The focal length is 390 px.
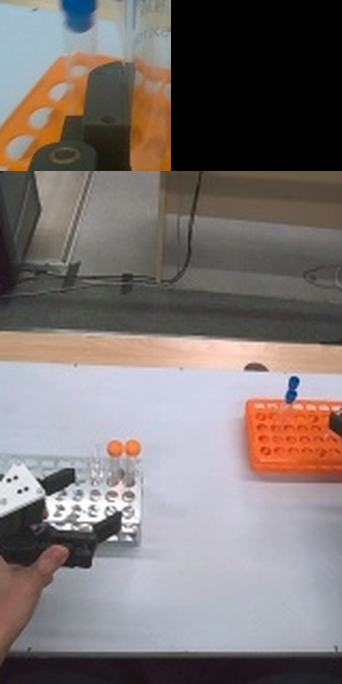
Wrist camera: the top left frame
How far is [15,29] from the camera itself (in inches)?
15.19

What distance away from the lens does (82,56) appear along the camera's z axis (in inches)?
7.22

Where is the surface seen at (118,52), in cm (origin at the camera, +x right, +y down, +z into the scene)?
(2.9, -2.8, 33.5)

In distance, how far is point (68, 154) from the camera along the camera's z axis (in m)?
0.074

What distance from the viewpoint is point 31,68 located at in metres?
0.335

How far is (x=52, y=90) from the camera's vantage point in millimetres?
239

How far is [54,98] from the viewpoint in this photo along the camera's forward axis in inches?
9.14

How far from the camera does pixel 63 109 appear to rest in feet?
0.725

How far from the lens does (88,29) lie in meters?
0.170

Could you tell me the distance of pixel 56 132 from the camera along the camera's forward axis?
209 millimetres
